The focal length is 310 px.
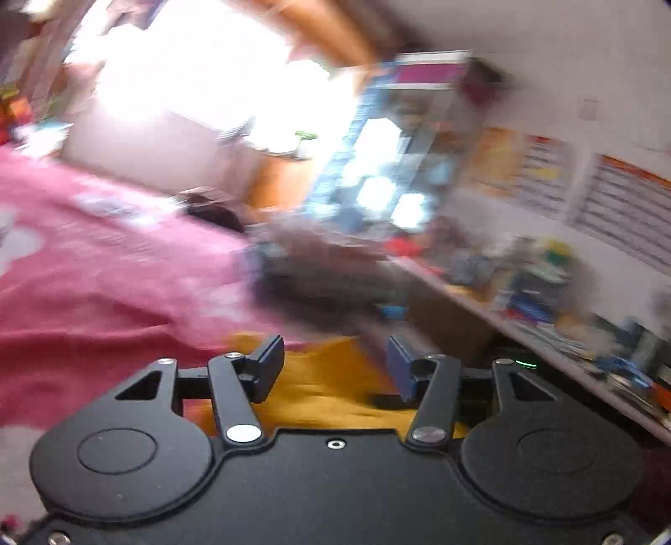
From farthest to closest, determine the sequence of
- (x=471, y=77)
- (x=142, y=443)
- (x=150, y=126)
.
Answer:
(x=150, y=126)
(x=471, y=77)
(x=142, y=443)

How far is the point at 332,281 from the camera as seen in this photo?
53.2cm

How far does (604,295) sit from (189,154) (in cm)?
348.5

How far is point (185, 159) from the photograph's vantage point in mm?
2776

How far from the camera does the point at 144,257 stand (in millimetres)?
425

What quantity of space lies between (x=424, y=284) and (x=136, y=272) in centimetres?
107.2

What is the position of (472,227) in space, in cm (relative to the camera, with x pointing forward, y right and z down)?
(162.8, 75.0, -23.9)

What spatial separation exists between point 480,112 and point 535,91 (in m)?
0.424

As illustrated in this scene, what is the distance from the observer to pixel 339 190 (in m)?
2.090

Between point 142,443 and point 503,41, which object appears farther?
point 503,41

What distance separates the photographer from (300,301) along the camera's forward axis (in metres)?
0.524

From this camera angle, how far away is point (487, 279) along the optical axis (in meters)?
1.366

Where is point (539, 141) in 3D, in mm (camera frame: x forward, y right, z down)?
(1408, 1154, -739)

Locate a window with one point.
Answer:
(201, 71)

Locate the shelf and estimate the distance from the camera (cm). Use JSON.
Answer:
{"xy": [505, 325], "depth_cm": 89.7}

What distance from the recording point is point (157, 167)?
2.639m

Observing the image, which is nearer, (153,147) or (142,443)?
(142,443)

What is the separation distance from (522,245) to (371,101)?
1.460 m

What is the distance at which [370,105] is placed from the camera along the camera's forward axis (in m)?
2.026
